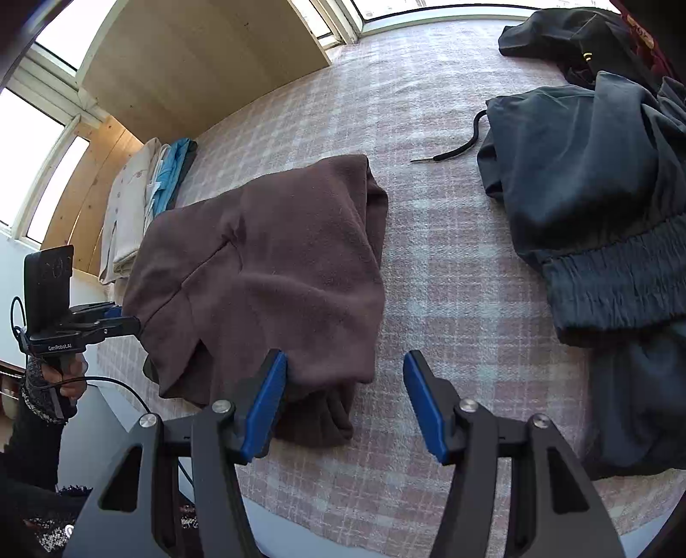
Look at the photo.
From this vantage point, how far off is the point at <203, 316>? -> The point at <203, 316> sits about 18.2 centimeters away.
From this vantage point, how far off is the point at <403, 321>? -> The point at <403, 321> sits about 18.0 centimeters away.
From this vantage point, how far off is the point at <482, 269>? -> The point at <482, 269> sits about 16.5 centimeters away.
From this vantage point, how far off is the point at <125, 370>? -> The point at <125, 370> sits about 36.5 centimeters away.
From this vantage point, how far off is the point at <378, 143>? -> The point at <378, 143> sits about 23.9 centimeters away.
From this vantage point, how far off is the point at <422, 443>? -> The point at <422, 443> sits about 14.7 centimeters away.
